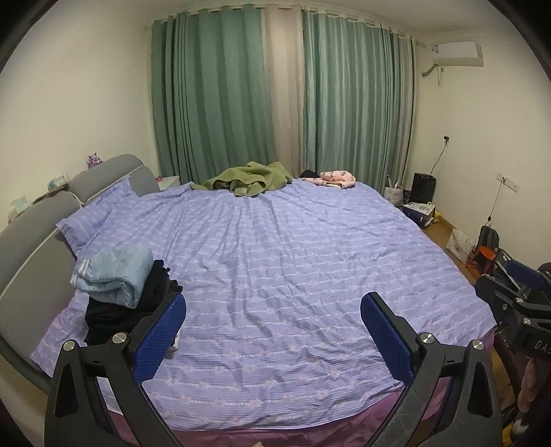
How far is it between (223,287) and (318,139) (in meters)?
2.173

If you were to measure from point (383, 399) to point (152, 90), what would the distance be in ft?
10.104

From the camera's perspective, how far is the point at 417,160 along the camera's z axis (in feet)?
7.954

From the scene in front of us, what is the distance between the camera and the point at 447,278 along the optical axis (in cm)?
70.5

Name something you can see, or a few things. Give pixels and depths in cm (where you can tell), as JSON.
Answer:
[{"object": "bed", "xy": [293, 261], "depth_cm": 84.0}, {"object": "crumpled green garment", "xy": [251, 179], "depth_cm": 151.9}, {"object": "pillow", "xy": [93, 220], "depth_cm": 84.2}, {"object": "grey headboard", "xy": [31, 241]}, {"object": "pink garment", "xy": [336, 179], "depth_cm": 167.8}]

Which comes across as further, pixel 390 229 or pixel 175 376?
pixel 390 229

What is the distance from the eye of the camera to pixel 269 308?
651mm

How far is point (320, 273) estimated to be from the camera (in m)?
0.778

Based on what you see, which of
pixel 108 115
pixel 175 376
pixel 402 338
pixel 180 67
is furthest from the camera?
pixel 180 67

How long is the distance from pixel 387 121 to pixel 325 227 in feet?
7.059

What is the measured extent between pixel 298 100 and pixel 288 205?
1572 mm

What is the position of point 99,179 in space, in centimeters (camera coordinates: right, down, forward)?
(-117.0, -36.3, 103.9)

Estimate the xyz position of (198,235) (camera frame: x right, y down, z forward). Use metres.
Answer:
(-0.367, 0.009, 1.003)

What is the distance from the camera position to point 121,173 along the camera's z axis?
1.264m

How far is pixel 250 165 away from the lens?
1.605 metres

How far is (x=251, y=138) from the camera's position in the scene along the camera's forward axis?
2284 mm

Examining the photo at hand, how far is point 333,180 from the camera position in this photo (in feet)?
5.545

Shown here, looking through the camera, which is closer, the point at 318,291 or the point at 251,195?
the point at 318,291
